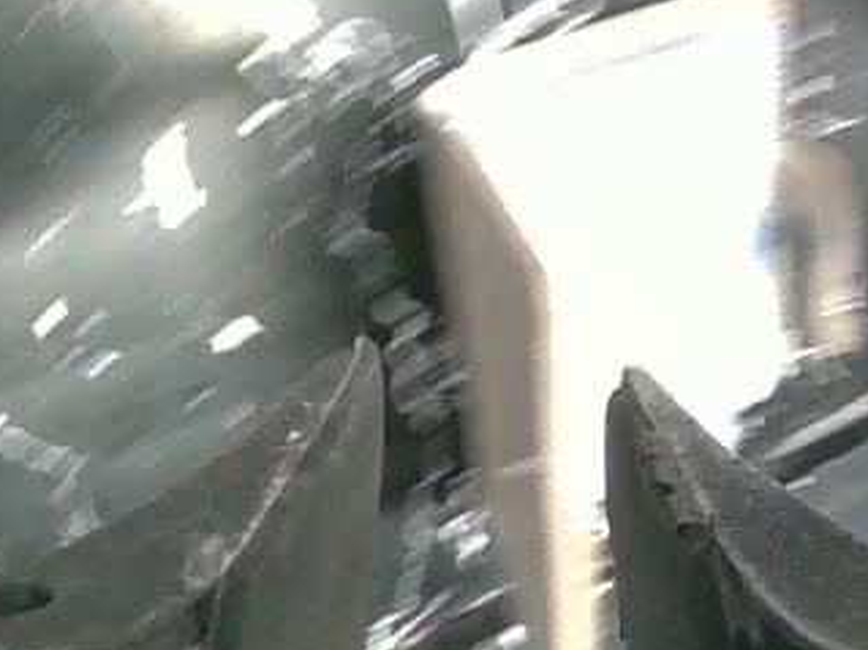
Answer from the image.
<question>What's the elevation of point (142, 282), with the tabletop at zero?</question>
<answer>About 0.000 m.</answer>
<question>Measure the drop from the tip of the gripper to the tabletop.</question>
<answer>About 0.083 m.</answer>
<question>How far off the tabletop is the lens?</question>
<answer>About 0.194 m.</answer>
